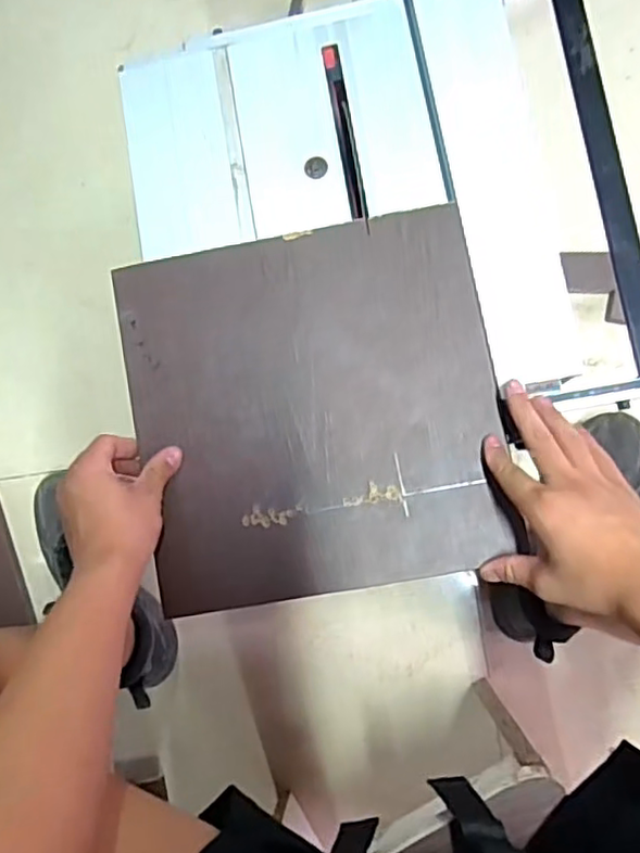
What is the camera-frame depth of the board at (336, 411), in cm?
55.7
